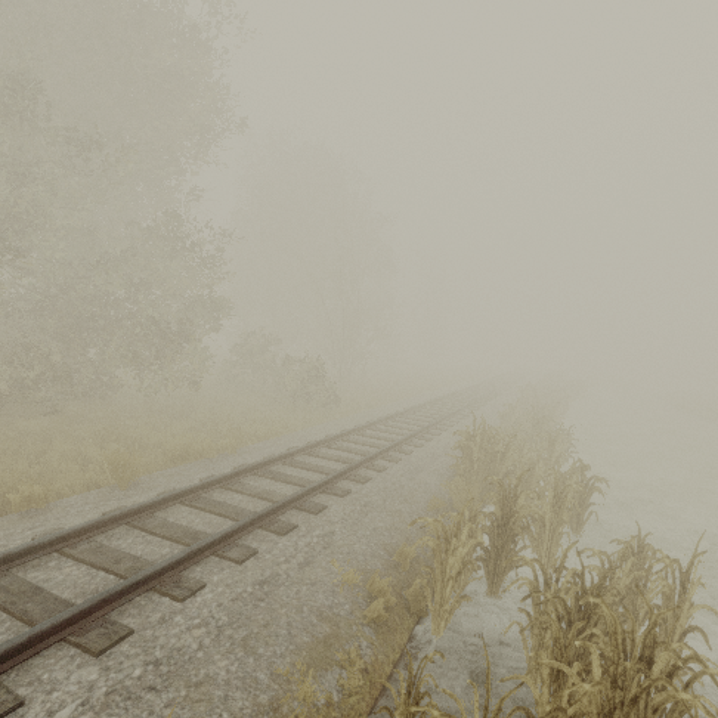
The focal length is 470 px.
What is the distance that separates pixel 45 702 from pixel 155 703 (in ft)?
2.67

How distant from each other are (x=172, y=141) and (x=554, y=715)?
1864 centimetres

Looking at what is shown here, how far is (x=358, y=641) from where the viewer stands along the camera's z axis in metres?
5.28

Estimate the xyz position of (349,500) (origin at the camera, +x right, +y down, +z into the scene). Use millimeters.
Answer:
(-169, 2612, 8653)

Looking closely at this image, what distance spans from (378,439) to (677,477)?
11.6m

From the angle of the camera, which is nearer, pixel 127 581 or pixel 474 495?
pixel 127 581

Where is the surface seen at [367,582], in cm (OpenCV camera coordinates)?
(11, 301, 626)

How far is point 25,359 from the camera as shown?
13.9 metres

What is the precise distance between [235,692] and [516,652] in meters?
3.75

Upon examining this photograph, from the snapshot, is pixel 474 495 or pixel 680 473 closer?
pixel 474 495

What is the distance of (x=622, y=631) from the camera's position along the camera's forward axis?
12.7 feet

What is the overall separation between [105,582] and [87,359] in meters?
12.6

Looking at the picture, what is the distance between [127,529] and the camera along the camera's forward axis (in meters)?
6.65

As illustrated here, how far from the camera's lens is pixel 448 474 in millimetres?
11430

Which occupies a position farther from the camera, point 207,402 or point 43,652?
point 207,402

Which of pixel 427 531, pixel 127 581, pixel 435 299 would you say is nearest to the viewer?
pixel 127 581

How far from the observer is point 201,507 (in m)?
7.52

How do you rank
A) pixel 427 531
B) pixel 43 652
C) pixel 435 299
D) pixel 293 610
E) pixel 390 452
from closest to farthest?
pixel 43 652 → pixel 293 610 → pixel 427 531 → pixel 390 452 → pixel 435 299

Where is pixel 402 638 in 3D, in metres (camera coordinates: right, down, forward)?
(0.55, 3.54, 5.85)

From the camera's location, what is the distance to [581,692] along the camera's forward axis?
3.46 metres

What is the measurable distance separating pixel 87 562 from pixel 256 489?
321cm

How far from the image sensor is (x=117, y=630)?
14.7 feet

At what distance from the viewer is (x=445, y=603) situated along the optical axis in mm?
5888
